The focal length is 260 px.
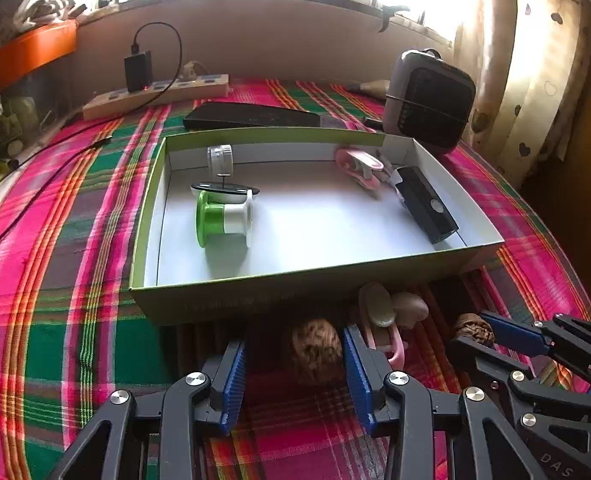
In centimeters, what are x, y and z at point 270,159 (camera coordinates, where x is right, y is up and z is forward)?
(-2.2, 7.3, 23.0)

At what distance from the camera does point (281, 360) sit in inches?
4.72

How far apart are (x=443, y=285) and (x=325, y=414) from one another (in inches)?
4.87

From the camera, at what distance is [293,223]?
183mm

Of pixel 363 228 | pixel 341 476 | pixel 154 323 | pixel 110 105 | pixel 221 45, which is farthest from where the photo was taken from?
pixel 221 45

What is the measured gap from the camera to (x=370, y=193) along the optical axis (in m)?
0.224

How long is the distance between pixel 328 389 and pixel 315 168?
0.186 metres

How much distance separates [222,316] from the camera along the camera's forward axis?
0.125m

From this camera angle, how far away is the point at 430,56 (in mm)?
241

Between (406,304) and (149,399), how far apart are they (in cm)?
12.4

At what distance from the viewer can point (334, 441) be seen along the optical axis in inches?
3.73

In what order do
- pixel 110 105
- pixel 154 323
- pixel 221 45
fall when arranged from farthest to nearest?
pixel 221 45, pixel 110 105, pixel 154 323

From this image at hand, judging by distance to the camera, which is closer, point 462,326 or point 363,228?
point 462,326

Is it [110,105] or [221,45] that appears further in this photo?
[221,45]

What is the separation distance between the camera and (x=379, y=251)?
0.178 meters

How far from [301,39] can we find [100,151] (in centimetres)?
45.2

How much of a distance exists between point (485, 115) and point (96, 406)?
0.678 metres

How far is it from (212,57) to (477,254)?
56.2cm

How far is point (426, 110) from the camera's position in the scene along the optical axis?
0.279 m

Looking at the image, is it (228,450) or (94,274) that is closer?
(228,450)

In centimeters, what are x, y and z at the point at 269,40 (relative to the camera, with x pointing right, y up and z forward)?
(-5.2, 42.1, 43.3)

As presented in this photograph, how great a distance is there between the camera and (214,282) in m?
0.103

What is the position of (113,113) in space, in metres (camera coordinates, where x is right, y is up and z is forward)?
(-0.293, 0.215, 0.317)
